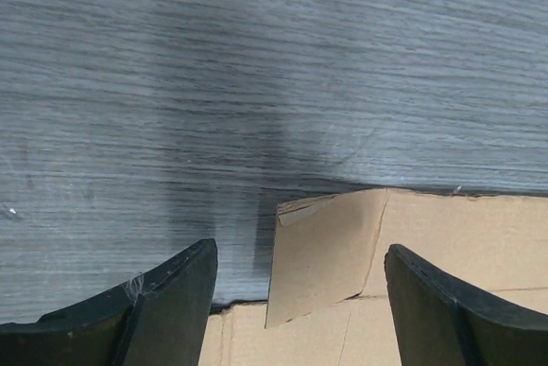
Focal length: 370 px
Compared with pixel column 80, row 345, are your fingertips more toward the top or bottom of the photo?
top

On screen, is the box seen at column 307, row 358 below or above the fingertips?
below

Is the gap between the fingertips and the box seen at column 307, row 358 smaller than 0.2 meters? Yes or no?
yes

